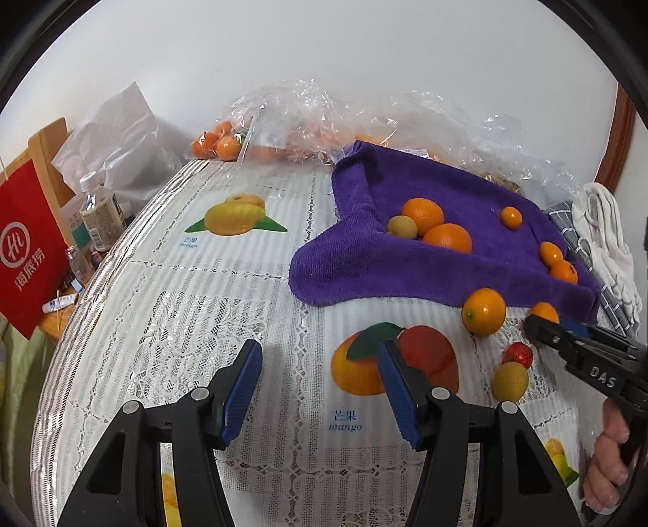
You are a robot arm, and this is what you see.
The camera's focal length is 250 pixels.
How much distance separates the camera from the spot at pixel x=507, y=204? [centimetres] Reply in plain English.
It's about 29.9 centimeters away.
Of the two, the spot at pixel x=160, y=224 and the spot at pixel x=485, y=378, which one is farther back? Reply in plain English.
It would be the spot at pixel x=160, y=224.
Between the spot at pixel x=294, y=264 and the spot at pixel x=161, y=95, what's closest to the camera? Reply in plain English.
The spot at pixel x=294, y=264.
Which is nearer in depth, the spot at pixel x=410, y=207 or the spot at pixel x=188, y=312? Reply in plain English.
The spot at pixel x=188, y=312 is closest.
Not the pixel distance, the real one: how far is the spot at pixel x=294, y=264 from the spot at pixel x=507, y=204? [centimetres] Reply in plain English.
Straight line: 36.1 centimeters.
